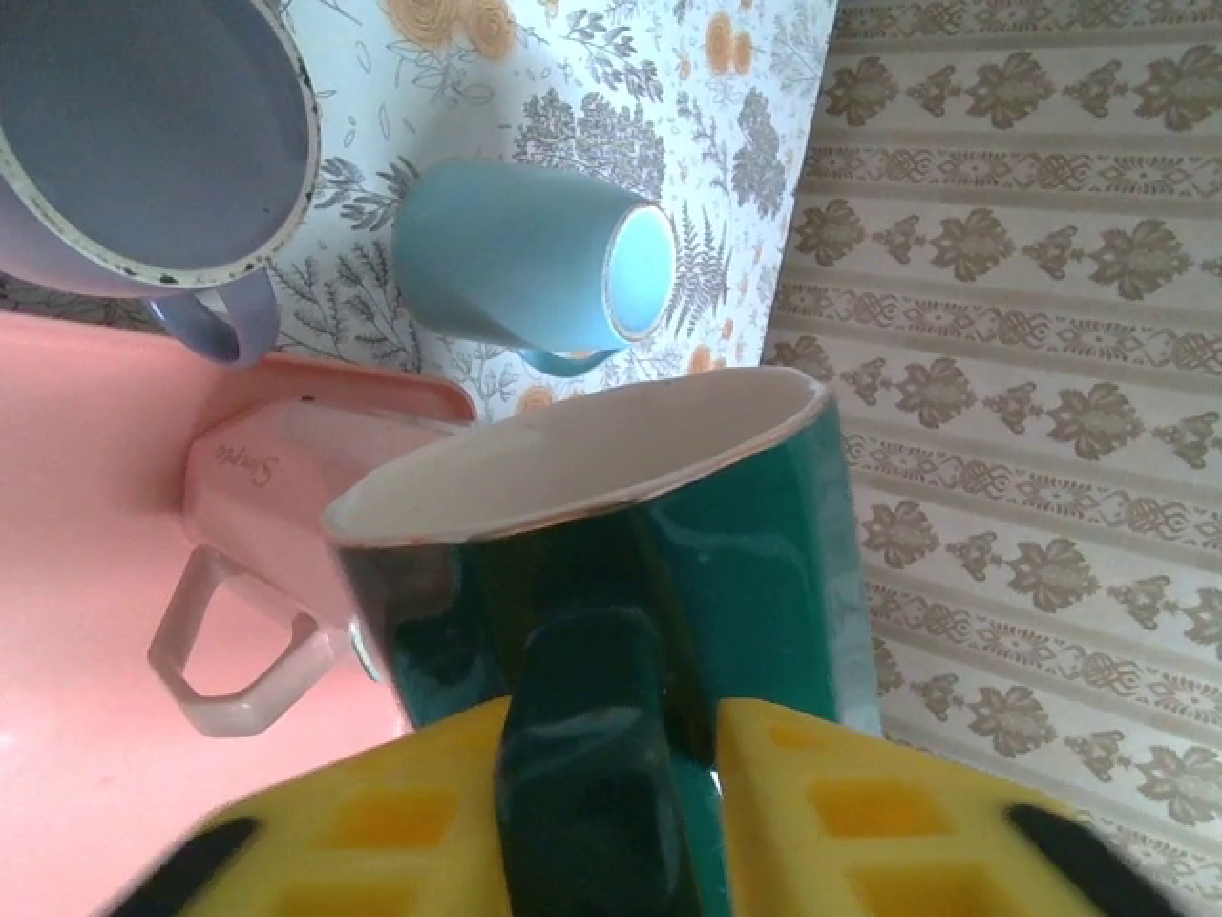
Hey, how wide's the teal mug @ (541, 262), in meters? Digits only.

0.075

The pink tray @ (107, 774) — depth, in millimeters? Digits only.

264

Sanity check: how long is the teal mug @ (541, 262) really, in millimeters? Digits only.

120

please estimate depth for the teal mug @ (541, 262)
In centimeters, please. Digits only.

28.6

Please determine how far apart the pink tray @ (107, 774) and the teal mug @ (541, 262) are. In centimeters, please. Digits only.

24.4

